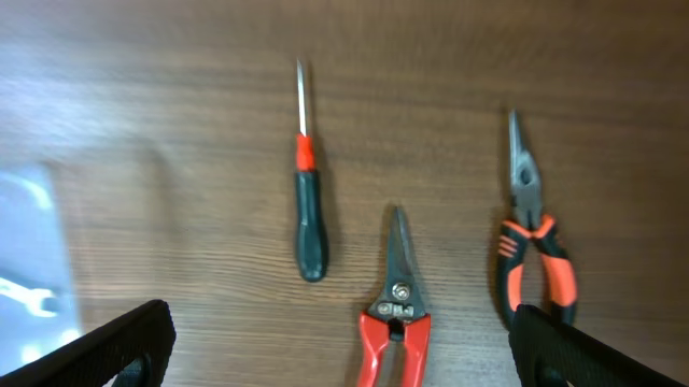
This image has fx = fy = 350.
The distance between the lens and the point at 72,137 is 23.3 cm.
The point at 660,151 sits 24.9 cm from the camera.
The distance separating the point at 72,137 and the point at 431,241 is roughly 25.7 cm.
In camera coordinates, the point at 404,321 has a depth of 24.7 cm.
The point at 526,366 and the point at 202,199 differ in depth, and the closer of them is the point at 526,366.
Measured from the camera, the point at 431,241 is 25.1 cm away.
